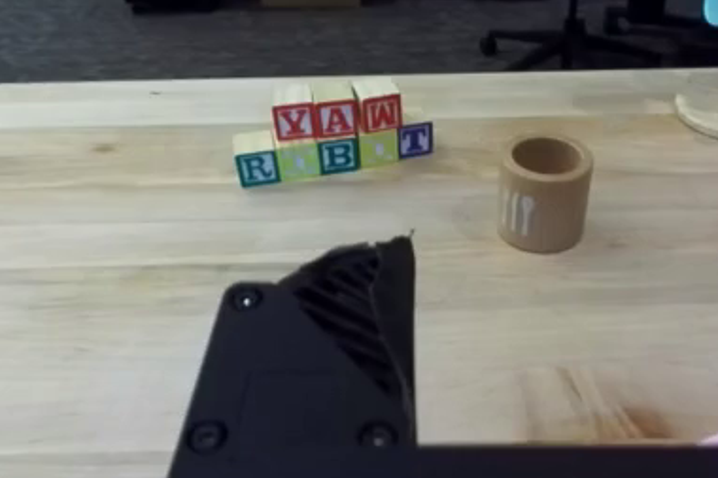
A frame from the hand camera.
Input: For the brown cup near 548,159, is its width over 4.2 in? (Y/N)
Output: N.
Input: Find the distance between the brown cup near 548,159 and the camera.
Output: Around 460 mm.
